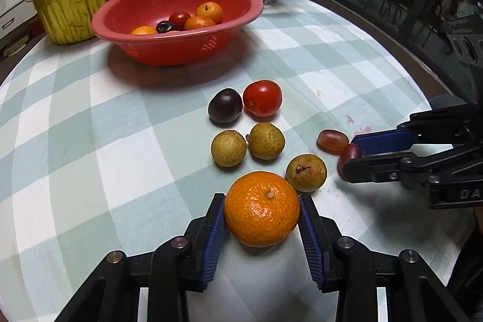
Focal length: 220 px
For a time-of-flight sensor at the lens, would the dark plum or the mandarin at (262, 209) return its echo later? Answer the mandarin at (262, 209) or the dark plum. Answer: The dark plum
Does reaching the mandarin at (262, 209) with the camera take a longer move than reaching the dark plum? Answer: No
